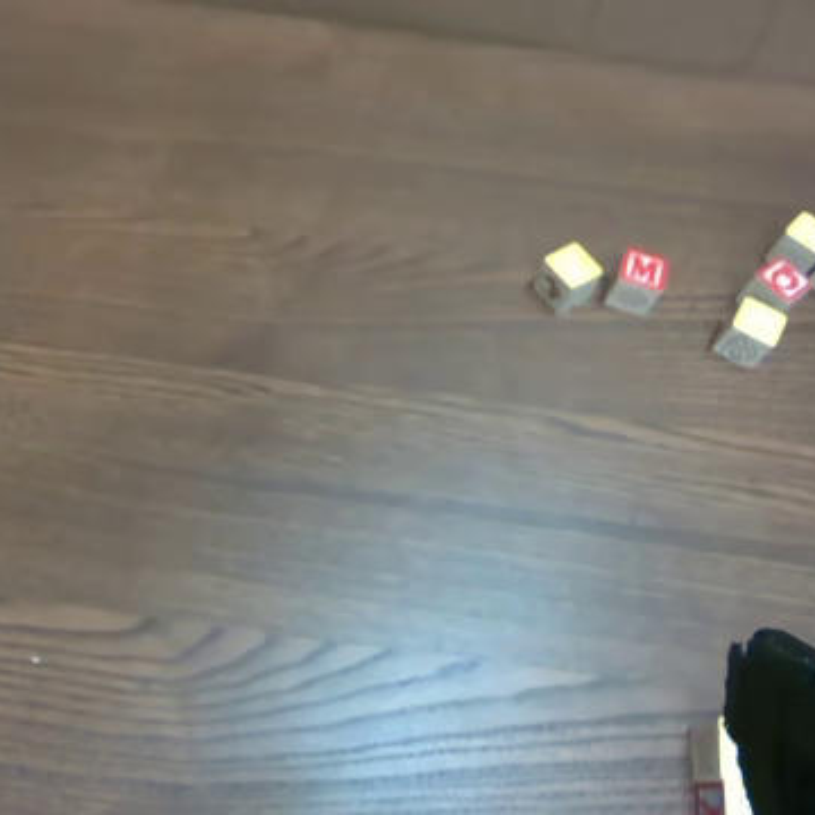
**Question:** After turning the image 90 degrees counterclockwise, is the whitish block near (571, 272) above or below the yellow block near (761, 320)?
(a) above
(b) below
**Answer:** b

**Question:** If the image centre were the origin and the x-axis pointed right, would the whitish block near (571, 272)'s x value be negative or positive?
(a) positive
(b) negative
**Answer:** a

